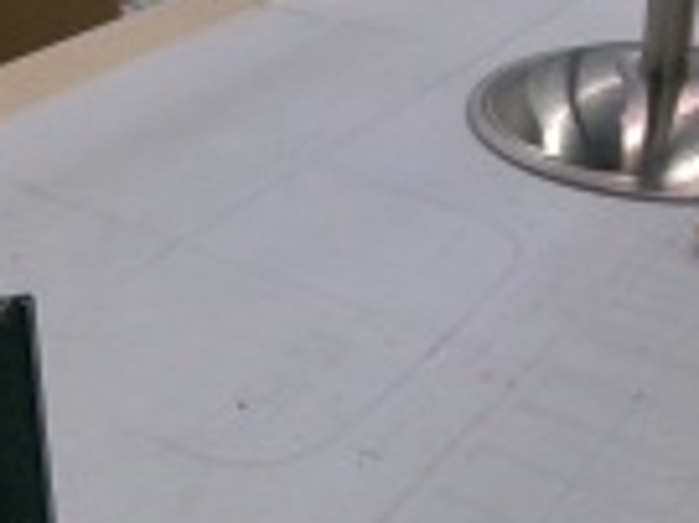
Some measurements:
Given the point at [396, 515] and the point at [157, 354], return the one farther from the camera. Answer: point at [157, 354]
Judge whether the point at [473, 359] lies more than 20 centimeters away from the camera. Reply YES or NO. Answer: YES
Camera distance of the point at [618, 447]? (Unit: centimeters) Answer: 28
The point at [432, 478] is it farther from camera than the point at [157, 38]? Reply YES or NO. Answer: NO
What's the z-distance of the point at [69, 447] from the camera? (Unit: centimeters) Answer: 29
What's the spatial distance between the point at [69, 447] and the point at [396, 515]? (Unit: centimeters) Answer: 9
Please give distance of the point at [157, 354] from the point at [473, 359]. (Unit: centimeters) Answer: 9
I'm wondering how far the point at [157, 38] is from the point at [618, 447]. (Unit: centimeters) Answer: 36
